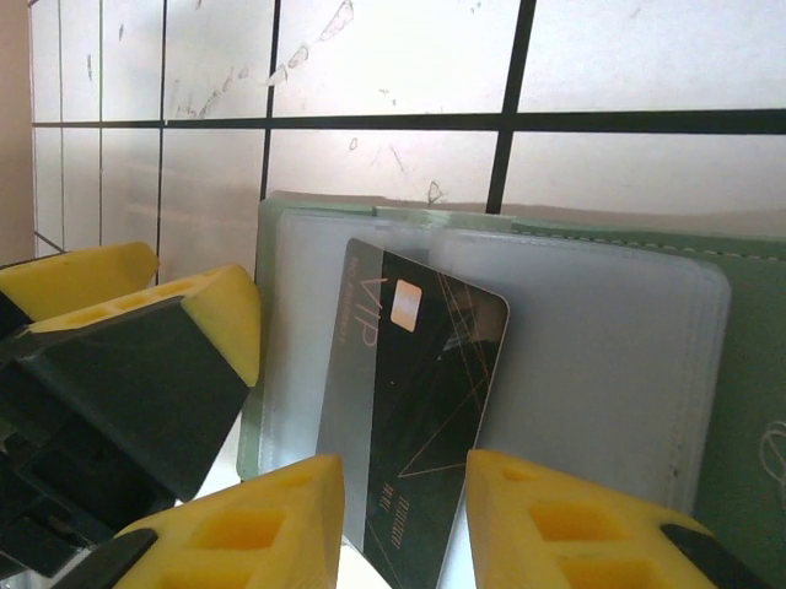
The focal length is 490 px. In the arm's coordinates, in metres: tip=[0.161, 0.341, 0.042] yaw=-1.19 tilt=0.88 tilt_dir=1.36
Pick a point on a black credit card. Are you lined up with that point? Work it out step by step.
Black credit card: pixel (424, 393)
Spot straight below the gripper: (479, 447)
Offset right in the image ~ -0.017 m
Offset up in the image ~ 0.010 m
Image right, in the arm's axes = (cos(yaw), sin(yaw)) = (cos(-1.19), sin(-1.19)) = (0.372, -0.928)
Image up, in the arm's axes = (-sin(yaw), cos(yaw)) = (0.928, 0.372)
Move = offset right * image right + offset up * image up = -0.017 * (0.372, -0.928) + 0.010 * (0.928, 0.372) = (0.003, 0.019) m
Goal = tip + move = (0.161, 0.341) + (0.003, 0.019) = (0.164, 0.360) m
Length of the move = sqrt(0.003**2 + 0.019**2) = 0.019 m
Lined up (within 0.02 m)? 0.019 < 0.02, so yes
